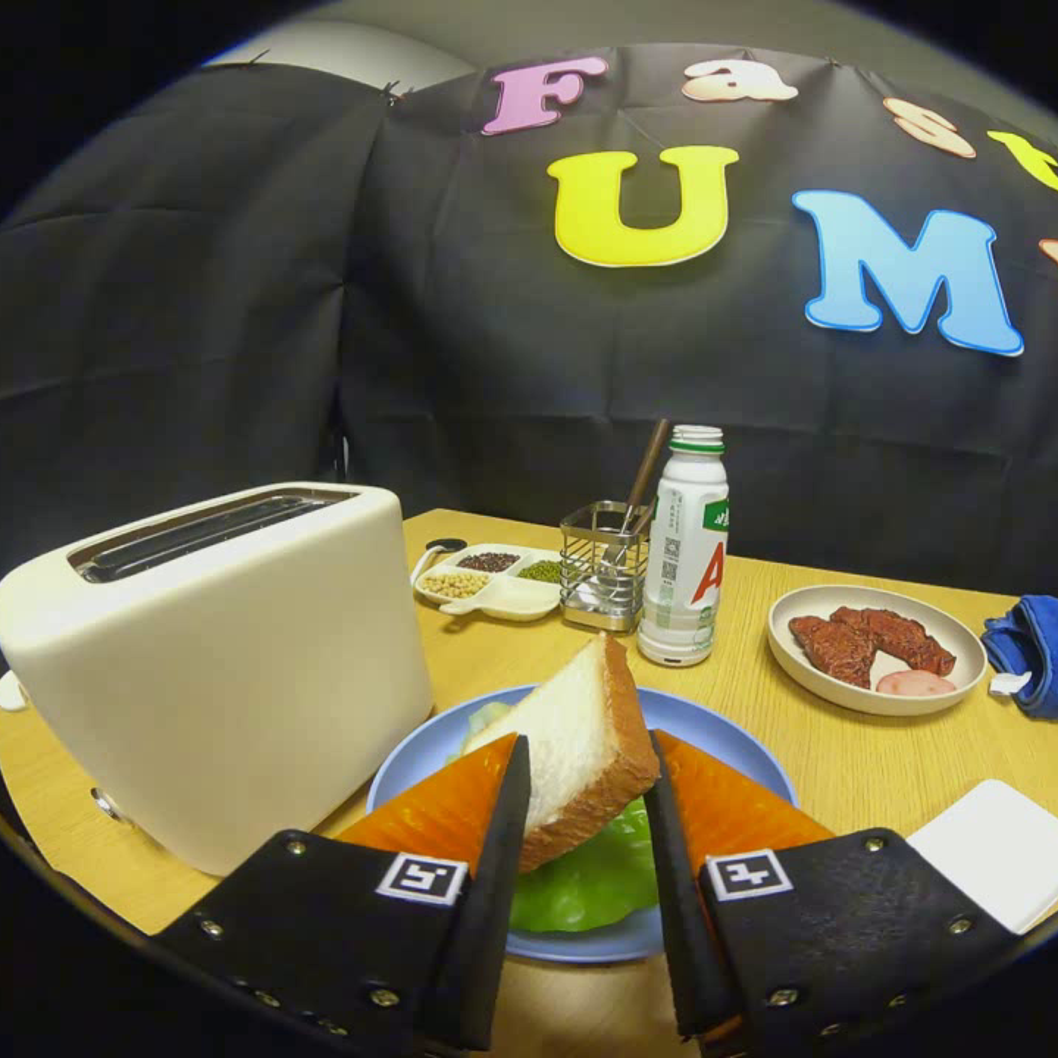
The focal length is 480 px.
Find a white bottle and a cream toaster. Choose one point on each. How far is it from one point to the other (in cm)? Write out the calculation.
White bottle: pixel (688, 551), depth ≈ 34.7 cm
Cream toaster: pixel (225, 661), depth ≈ 13.4 cm
Offset across the image ≈ 21.0 cm
Depth offset = 34.7 − 13.4 = 21.3 cm
Straight-line distance = √(offset across the image² + depth offset²) = √(21.0² + 21.3²) = 29.9 cm
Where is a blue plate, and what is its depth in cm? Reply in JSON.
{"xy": [717, 735], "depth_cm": 25.6}
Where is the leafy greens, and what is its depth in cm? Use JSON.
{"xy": [591, 882], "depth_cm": 14.2}
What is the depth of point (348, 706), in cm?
20.3
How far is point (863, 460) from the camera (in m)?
0.60
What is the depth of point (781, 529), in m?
0.67
